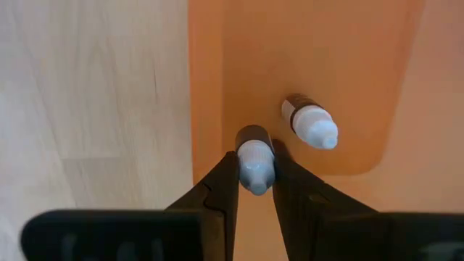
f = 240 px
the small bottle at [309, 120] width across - 1.7 cm
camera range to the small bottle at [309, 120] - 10.4 cm
